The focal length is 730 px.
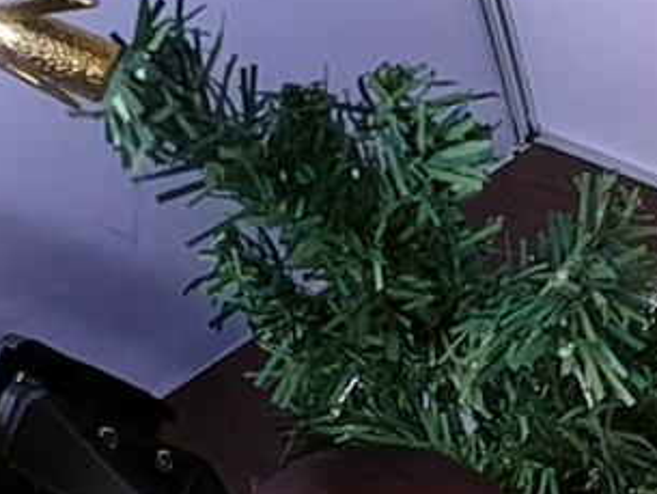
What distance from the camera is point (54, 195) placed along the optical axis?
0.710 meters

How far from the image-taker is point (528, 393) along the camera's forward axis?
5.82 inches

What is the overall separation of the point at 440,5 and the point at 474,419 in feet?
2.563

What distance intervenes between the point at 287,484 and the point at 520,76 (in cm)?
90.8

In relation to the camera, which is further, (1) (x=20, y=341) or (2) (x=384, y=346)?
(1) (x=20, y=341)

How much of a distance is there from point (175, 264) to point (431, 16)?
0.423 m

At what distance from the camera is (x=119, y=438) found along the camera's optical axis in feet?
0.635

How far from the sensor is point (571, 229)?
16.6 cm

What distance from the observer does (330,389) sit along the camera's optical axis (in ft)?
0.547

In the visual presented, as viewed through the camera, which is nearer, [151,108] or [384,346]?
[151,108]

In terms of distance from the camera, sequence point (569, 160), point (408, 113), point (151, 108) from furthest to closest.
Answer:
point (569, 160) > point (408, 113) > point (151, 108)

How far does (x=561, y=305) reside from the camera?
0.127m

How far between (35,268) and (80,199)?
0.088 metres

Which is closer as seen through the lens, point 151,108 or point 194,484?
point 151,108

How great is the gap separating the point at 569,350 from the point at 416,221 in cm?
4.3

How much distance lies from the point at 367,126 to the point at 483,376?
58mm

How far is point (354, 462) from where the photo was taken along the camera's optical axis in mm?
91

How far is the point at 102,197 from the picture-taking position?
0.736 metres

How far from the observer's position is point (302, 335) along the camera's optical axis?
0.166 m

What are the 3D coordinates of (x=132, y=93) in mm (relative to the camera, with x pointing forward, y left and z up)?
(125, 35, 27)

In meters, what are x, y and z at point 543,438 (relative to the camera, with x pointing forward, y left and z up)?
(0.147, -0.045, -0.041)

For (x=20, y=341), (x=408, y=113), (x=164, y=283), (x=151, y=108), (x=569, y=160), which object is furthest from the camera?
(x=569, y=160)

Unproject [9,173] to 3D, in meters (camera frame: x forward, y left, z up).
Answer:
(0.679, 0.318, 0.068)
